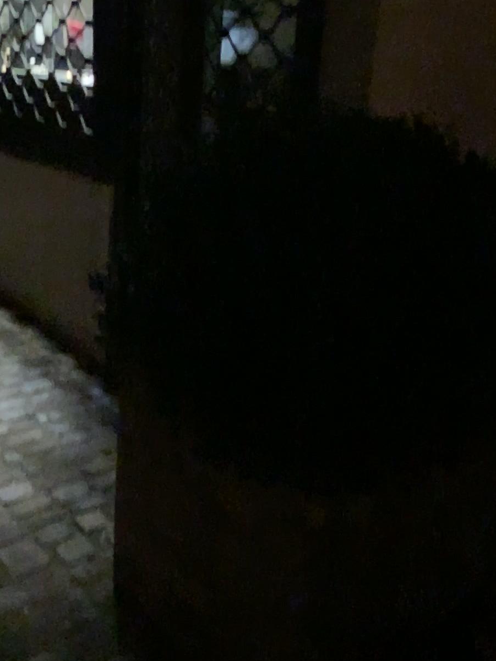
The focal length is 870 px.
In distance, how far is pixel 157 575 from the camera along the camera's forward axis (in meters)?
1.80

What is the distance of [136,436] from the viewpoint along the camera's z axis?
5.58ft

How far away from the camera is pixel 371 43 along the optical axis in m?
2.03

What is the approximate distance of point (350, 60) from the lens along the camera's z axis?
81.8 inches

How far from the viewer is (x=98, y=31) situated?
2.76 meters

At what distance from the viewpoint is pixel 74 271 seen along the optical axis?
3135mm

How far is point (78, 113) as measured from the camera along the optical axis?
3015 mm

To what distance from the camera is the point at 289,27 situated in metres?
2.15
